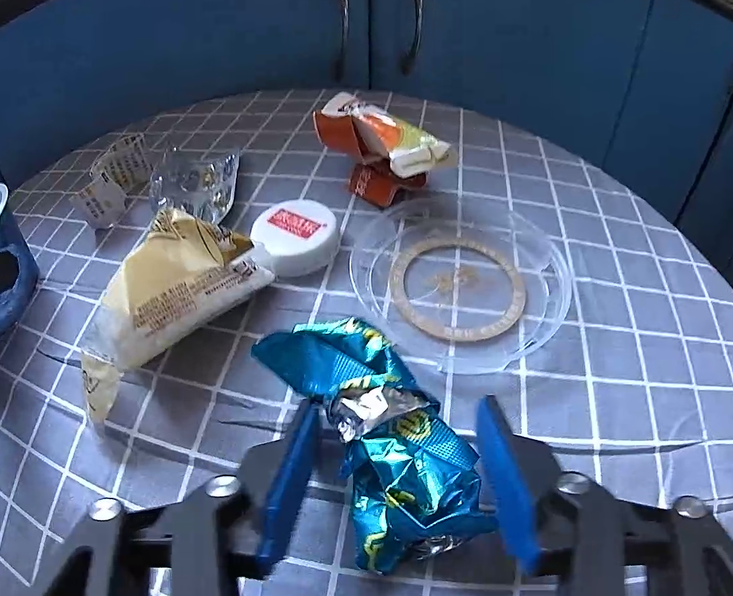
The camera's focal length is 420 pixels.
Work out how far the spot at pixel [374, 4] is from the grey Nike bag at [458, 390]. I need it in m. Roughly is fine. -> not in this picture
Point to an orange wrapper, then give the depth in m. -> [392, 148], 0.18 m
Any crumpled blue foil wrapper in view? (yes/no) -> yes
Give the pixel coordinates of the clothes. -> not found
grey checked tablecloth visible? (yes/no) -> yes
